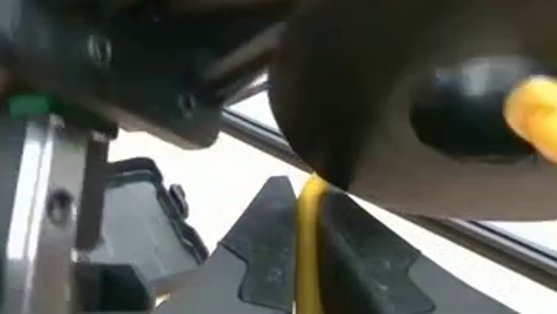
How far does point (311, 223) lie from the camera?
0.092m

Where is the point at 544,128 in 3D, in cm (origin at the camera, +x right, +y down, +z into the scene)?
(3.8, -0.4, 8.0)

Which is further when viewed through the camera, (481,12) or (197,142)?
(197,142)

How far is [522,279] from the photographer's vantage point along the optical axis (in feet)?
1.452

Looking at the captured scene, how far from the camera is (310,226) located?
0.304 feet

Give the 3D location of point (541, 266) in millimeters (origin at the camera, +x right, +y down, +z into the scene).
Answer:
(205, 85, 439)

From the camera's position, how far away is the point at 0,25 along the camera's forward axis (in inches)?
3.32

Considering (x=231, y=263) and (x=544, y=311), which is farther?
(x=544, y=311)

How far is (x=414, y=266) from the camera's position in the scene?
7.2 cm

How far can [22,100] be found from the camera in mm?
102

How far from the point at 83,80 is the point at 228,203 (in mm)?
405

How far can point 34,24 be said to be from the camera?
0.285 feet

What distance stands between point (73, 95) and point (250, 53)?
0.120 feet

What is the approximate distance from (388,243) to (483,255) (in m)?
0.418

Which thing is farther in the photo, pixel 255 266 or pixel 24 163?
pixel 24 163

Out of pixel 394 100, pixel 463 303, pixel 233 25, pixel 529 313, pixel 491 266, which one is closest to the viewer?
pixel 463 303

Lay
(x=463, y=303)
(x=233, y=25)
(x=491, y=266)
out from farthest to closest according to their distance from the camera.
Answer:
1. (x=491, y=266)
2. (x=233, y=25)
3. (x=463, y=303)

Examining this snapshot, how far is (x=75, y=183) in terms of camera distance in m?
0.106

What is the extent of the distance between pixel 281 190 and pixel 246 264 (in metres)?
0.031

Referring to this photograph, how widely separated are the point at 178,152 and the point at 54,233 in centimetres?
46.9

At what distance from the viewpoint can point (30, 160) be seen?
3.84 inches

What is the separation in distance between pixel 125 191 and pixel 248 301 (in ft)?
1.402

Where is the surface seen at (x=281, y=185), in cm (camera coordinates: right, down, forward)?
(0.0, 0.5, 10.3)
